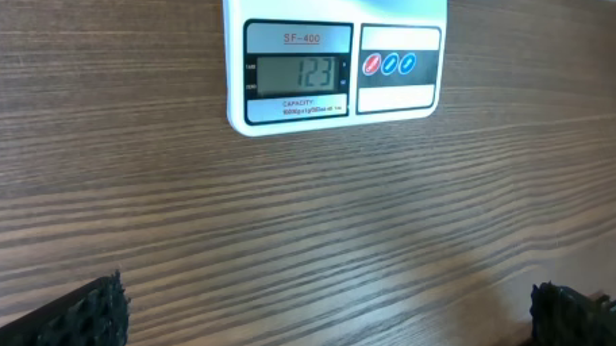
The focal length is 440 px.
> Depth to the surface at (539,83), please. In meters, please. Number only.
0.381
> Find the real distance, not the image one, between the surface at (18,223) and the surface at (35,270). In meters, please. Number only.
0.024
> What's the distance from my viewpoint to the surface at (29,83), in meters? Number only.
0.200
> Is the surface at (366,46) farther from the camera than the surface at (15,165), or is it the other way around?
surface at (366,46)
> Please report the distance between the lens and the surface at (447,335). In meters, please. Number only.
0.377
